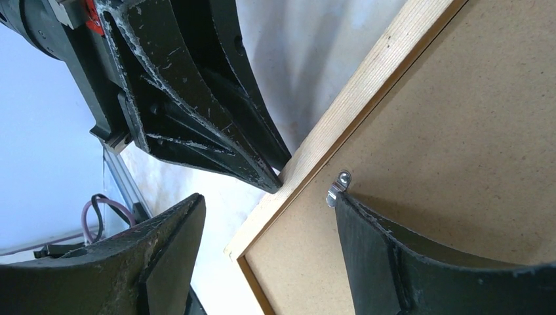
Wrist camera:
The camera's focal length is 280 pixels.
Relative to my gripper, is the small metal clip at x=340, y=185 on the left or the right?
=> right
